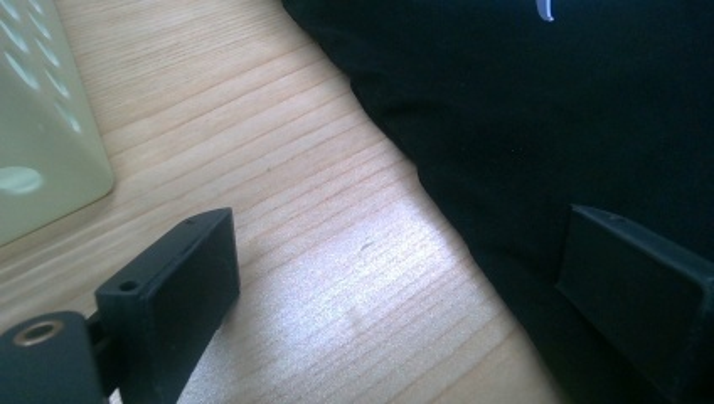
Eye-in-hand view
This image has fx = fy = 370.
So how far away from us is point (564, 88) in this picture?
12.0 centimeters.
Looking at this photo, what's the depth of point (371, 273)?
10.2 centimeters.
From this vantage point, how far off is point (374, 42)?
13.3 centimeters.
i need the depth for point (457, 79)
12.3 centimeters.
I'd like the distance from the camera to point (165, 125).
12.7 centimeters.
